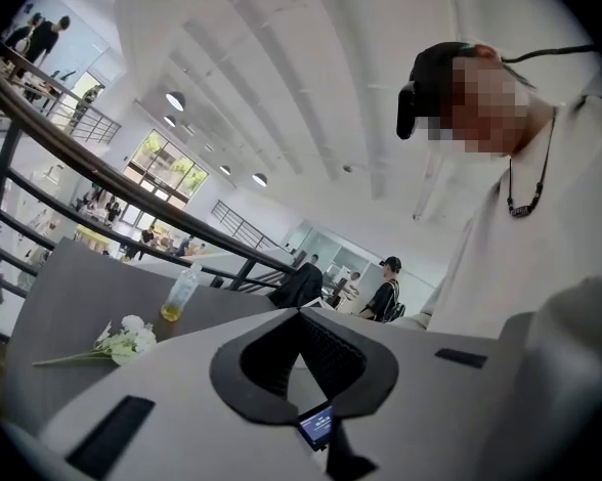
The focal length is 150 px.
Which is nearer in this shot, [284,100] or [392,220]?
[284,100]

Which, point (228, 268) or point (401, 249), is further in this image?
point (401, 249)

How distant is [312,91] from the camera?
2179mm

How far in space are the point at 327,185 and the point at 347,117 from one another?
8.667 ft

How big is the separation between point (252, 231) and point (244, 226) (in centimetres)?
51.7

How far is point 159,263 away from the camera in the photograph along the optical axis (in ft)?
6.017

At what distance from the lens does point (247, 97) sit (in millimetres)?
2826

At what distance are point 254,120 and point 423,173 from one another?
4360 millimetres

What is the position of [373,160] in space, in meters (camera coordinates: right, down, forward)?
(1.487, -1.636, 2.773)

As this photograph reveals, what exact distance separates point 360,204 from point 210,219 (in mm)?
6579

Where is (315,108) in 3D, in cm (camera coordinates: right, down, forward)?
(31.4, -269.4, 255.8)

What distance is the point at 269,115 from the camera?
335.2cm

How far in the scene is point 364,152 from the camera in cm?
266.5

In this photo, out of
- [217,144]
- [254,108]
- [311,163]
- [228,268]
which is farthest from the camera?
[217,144]

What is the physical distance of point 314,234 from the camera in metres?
6.153

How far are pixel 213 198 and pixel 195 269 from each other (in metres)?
7.567

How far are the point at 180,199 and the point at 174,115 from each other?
3603 mm

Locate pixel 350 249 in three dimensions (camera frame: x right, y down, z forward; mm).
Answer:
(1755, 317, 5340)

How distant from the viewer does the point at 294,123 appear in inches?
126.29

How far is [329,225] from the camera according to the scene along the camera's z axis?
4529 millimetres

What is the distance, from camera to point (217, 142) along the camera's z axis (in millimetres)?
5171

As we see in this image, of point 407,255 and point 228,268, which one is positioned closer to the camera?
point 228,268

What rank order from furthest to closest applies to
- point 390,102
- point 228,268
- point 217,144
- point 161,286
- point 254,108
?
point 217,144 > point 254,108 > point 228,268 > point 390,102 > point 161,286
